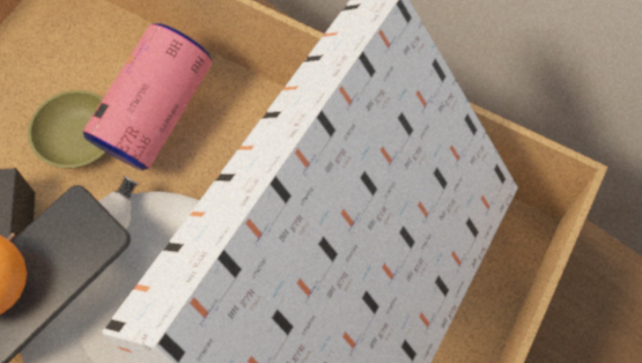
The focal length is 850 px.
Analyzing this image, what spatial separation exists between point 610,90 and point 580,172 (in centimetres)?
15.9

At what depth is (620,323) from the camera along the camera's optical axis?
2.479 ft

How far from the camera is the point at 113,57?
858mm

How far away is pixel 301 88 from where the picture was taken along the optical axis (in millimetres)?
560

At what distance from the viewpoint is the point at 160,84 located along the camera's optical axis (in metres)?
0.741

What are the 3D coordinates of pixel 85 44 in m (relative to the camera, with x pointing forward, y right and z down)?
(0.864, -0.240, -0.139)

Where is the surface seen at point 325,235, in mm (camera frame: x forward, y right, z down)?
(532, 3, 34)

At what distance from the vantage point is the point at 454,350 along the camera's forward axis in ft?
2.434

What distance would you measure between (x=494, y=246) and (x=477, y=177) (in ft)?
0.495

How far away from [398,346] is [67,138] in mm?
406

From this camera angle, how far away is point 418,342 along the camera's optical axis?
1.972 feet

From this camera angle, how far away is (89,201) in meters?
0.709

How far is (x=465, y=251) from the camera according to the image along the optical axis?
64.0cm
